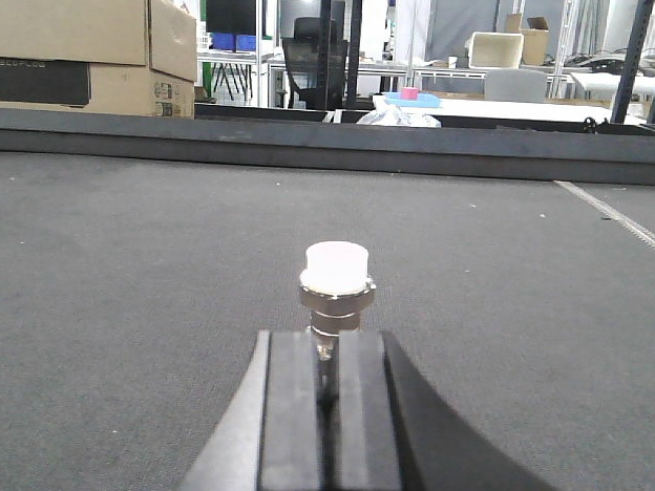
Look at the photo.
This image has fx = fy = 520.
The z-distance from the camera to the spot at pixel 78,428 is 31.3 centimetres.
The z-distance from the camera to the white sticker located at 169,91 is 99.6 centimetres.
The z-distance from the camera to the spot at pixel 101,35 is 87.7 centimetres.
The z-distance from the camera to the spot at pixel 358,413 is 8.6 centimetres.
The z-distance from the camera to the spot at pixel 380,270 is 53.5 centimetres.
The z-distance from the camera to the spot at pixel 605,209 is 76.8 centimetres.
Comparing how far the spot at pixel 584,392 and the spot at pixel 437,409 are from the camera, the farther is the spot at pixel 584,392.
